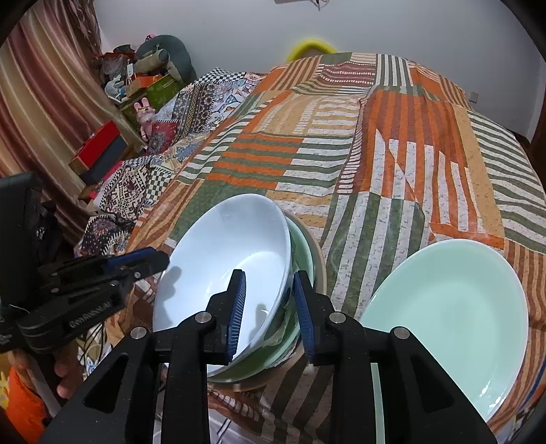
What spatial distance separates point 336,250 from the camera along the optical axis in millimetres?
181

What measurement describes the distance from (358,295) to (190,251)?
153 mm

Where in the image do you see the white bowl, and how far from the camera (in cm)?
(222,255), 19.2 cm

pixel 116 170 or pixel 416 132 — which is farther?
pixel 116 170

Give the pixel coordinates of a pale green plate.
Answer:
(448,325)

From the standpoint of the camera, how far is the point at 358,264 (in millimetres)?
171

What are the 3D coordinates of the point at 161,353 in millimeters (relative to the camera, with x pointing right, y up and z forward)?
(-41, -48, 60)

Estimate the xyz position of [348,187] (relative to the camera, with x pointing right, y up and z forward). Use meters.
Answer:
(0.078, 0.036, 0.212)

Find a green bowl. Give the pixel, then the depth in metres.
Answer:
(302, 248), 0.138 metres

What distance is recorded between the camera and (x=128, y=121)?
4.128 feet

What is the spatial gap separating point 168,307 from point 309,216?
0.162 m

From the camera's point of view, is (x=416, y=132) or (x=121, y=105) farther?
(x=121, y=105)

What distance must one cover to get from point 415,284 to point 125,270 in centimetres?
22.3

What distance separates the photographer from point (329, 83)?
0.468 m

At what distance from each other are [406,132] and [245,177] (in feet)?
0.762

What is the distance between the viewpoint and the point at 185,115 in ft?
2.550

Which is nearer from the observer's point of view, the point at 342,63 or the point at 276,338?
the point at 276,338

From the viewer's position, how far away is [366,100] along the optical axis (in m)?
0.292

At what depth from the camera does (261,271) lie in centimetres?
17.1

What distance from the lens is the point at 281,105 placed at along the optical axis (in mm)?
376
